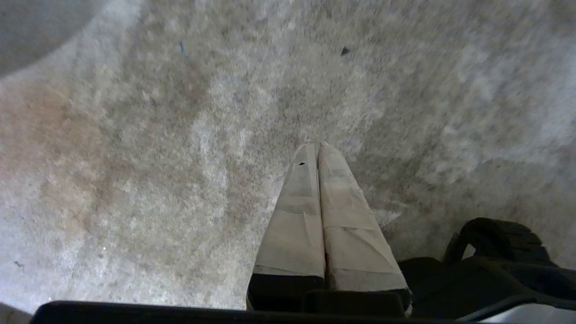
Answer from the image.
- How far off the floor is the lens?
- Roughly 478 mm
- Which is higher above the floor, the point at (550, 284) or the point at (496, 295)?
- The point at (496, 295)
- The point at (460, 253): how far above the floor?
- Roughly 21 mm
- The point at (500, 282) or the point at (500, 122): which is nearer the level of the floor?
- The point at (500, 122)
